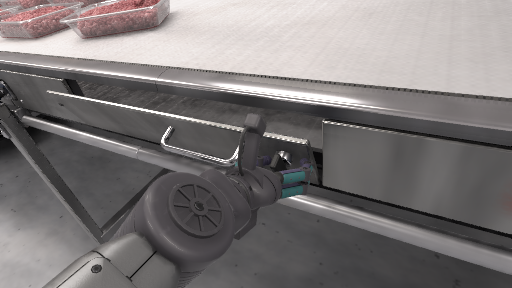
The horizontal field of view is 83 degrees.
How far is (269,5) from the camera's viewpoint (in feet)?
2.223

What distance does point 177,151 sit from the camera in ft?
1.268

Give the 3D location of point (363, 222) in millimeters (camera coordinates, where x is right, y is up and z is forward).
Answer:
(134, -98, 362)

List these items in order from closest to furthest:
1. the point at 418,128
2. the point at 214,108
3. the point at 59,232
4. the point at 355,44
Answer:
the point at 418,128, the point at 355,44, the point at 214,108, the point at 59,232

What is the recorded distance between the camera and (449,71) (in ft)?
1.035

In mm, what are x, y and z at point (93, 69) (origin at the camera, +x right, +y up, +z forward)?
(-279, 128, 499)

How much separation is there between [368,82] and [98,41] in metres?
0.585

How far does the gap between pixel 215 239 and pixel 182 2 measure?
0.867m

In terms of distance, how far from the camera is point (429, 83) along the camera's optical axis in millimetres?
302

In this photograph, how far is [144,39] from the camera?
0.595 m

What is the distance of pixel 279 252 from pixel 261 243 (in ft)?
0.289

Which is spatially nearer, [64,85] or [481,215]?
[481,215]

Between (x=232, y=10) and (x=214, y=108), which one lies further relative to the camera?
(x=232, y=10)

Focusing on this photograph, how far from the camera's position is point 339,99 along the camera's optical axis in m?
0.308

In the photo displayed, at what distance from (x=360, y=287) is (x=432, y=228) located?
831 mm

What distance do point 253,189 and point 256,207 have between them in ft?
0.060

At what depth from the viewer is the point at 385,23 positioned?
18.38 inches

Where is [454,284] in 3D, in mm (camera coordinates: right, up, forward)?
(684, -484, 1000)

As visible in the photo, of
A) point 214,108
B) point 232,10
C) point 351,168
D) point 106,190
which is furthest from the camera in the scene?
point 106,190

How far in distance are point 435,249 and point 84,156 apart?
6.933ft

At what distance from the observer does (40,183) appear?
178.1cm

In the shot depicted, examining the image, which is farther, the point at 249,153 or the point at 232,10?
the point at 232,10

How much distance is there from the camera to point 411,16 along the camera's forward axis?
1.562 ft
